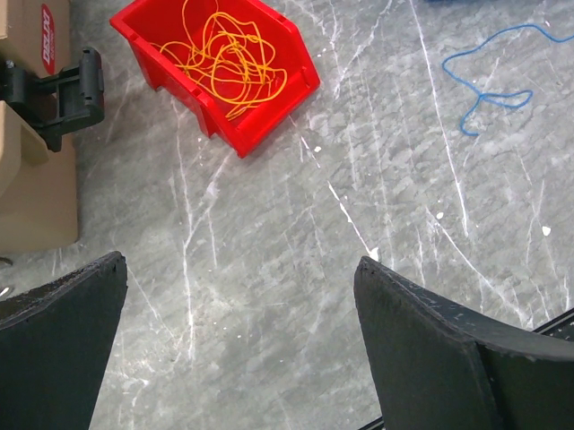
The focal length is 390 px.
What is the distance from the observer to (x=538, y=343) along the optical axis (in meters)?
0.074

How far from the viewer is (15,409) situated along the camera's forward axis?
0.075m

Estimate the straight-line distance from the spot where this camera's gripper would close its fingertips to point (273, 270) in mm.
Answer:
234

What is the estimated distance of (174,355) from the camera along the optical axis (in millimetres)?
350

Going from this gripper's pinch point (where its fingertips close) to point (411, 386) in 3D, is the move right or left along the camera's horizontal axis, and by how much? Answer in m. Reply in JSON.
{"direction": "right", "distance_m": 0.048}

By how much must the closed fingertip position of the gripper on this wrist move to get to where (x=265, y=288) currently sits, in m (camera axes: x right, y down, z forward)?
(-0.004, 0.052, 0.225)

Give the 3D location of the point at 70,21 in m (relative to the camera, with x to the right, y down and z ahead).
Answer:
(-0.266, -0.239, 0.453)

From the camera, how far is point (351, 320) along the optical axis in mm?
370

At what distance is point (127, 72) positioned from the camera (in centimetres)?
43.6

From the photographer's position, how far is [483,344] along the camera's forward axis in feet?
0.229

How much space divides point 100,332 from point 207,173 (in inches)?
11.80

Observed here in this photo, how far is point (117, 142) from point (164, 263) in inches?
5.77

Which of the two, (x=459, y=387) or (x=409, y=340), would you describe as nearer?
(x=459, y=387)

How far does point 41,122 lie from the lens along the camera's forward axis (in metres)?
0.268

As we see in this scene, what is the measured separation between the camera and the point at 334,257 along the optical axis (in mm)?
387

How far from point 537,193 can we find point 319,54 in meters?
0.280

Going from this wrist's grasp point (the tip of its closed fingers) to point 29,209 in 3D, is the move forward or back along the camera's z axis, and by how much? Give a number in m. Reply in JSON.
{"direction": "forward", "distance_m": 0.131}

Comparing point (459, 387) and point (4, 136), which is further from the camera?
point (4, 136)

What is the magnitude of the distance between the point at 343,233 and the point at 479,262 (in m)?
0.136

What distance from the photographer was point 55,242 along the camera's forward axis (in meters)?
0.345

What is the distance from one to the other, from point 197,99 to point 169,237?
138 mm

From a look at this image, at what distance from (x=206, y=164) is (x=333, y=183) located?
5.31 inches

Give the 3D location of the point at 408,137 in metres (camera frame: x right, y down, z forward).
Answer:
(0.131, -0.084, 0.432)

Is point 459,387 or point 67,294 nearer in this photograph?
point 459,387

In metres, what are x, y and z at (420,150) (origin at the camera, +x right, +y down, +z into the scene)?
(0.142, -0.070, 0.428)

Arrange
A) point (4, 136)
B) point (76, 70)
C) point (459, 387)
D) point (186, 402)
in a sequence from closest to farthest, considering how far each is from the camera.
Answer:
point (459, 387)
point (4, 136)
point (76, 70)
point (186, 402)

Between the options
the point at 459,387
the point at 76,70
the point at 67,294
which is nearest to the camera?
the point at 459,387
